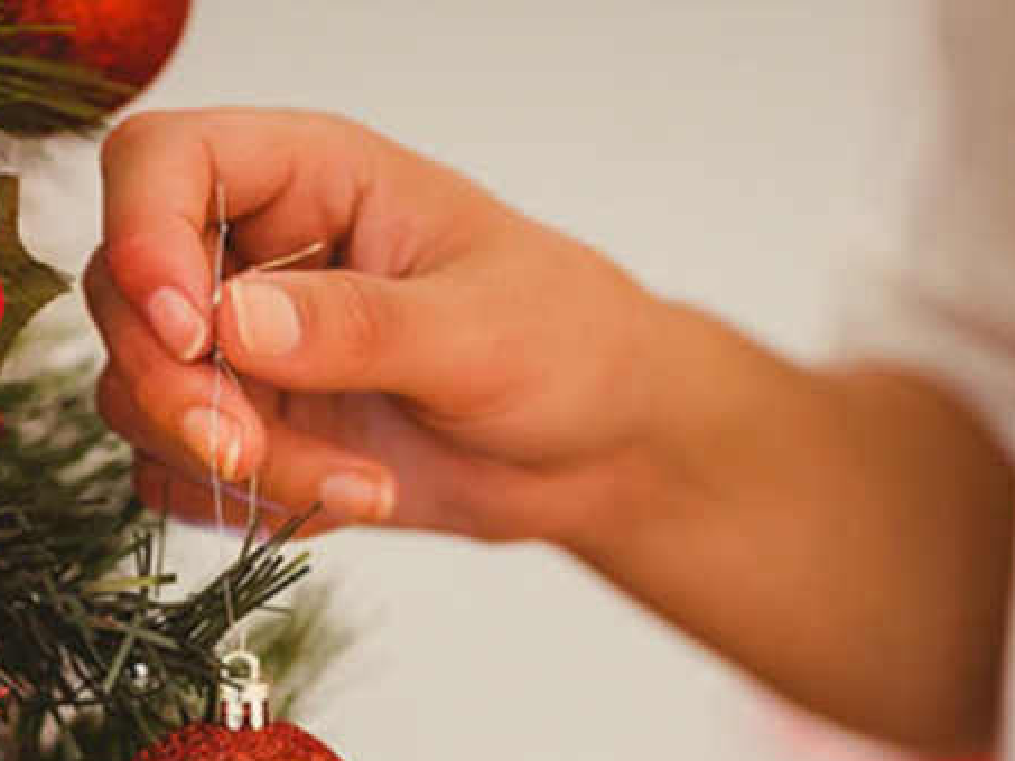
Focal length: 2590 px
Query: What depth does the camera see the hanging string seen at (213, 415) at?
[A] 48.8 centimeters
[B] 28.0 centimeters
Result: A
Query: Sanity check: how long is the hanging string seen at (213, 415) really?
[A] 8.8 centimeters
[B] 13.0 centimeters
Result: A
